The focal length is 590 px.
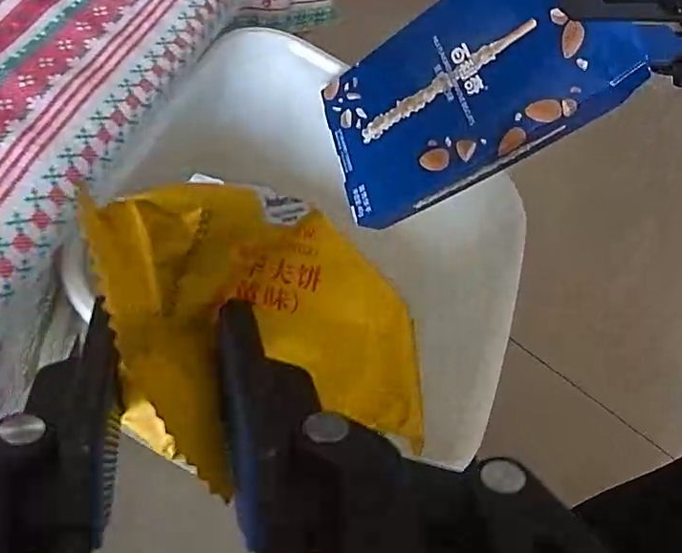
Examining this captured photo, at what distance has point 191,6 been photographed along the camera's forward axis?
250 mm

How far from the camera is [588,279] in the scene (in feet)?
2.61

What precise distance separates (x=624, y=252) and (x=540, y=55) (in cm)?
76.2

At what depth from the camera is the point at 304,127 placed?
0.39 meters

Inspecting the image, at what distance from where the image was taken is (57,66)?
0.20 metres

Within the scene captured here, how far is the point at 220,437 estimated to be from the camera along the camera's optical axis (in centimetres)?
10.0

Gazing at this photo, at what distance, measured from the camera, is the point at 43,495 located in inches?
2.71

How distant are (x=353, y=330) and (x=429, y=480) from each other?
0.06m

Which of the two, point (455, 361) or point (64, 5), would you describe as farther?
point (455, 361)

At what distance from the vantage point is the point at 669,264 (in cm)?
92.7

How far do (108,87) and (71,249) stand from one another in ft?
0.23

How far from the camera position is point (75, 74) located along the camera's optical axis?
205mm

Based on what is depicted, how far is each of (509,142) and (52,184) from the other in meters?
0.17

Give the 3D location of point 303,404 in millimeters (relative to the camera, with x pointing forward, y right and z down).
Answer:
(93, -5, 20)

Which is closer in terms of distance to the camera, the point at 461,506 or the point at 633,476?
the point at 461,506

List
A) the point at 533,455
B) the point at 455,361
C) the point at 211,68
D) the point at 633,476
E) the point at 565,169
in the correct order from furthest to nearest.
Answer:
1. the point at 565,169
2. the point at 633,476
3. the point at 533,455
4. the point at 455,361
5. the point at 211,68

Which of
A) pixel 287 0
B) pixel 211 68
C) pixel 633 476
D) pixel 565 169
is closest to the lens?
pixel 211 68

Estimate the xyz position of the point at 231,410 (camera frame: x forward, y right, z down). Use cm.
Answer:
(9.2, -1.6, 2.2)

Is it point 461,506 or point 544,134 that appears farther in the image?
point 544,134

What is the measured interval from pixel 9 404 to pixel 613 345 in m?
0.77

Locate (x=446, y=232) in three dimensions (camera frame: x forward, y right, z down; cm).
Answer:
(41.3, 7.5, -2.9)

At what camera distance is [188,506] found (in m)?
0.45
